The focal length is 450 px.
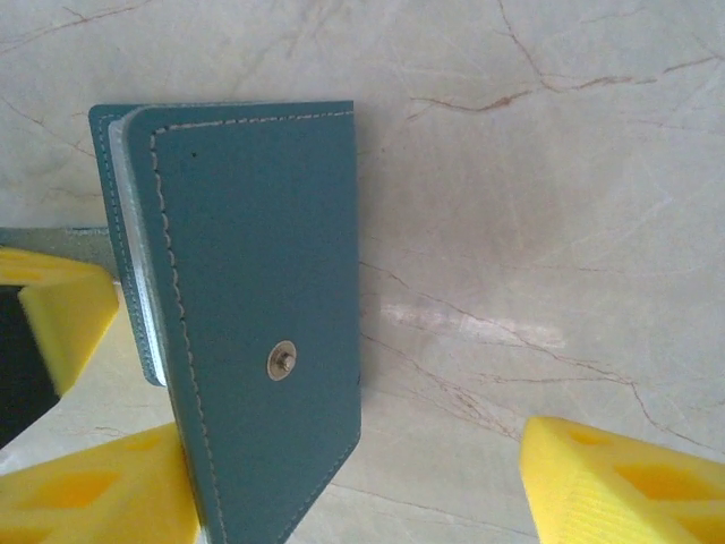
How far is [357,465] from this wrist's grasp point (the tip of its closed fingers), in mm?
83

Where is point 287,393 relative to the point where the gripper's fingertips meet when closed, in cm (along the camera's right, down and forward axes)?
(-1.7, -0.8, 0.8)

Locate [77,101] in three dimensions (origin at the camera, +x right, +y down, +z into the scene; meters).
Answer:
(-0.091, -0.056, 0.144)

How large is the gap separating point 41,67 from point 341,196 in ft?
0.373

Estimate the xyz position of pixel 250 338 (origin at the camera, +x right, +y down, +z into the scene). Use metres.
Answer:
(-0.021, 0.013, 0.086)

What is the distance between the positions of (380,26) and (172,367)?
0.096 m

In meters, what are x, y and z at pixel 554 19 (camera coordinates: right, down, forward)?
(0.047, -0.060, 0.104)

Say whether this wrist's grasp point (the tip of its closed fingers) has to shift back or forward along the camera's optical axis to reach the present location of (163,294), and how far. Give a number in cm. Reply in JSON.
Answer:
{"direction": "back", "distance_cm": 2.5}

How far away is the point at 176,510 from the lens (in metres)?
0.079

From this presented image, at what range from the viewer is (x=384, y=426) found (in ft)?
0.518

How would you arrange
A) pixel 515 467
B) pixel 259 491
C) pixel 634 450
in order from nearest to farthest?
pixel 634 450 < pixel 259 491 < pixel 515 467

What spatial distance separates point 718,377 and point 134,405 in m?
0.208

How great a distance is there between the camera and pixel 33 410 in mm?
124

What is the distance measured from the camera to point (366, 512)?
175 millimetres

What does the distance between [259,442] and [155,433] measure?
21 millimetres

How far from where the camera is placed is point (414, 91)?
0.117 metres

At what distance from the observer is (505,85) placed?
4.38 inches

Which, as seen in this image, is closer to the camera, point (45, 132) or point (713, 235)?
point (713, 235)

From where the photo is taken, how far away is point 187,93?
0.133 meters

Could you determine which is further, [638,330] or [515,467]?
[515,467]

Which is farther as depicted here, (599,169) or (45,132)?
(45,132)

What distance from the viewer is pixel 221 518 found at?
86 millimetres

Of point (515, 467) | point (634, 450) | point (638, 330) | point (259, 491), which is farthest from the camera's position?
point (515, 467)

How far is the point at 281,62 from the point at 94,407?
0.167 metres

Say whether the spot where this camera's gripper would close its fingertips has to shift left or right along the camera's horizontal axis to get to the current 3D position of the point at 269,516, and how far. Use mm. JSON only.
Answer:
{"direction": "left", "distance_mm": 22}

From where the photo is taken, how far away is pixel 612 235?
11.7 cm
